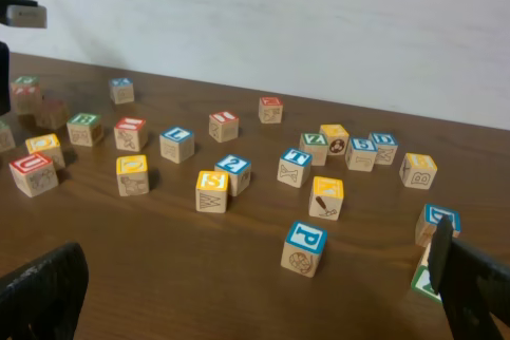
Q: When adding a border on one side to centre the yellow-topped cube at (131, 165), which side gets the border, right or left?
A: Left.
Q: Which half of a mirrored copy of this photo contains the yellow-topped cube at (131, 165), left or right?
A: Right.
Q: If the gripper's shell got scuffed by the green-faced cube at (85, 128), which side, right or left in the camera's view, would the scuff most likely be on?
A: Left.
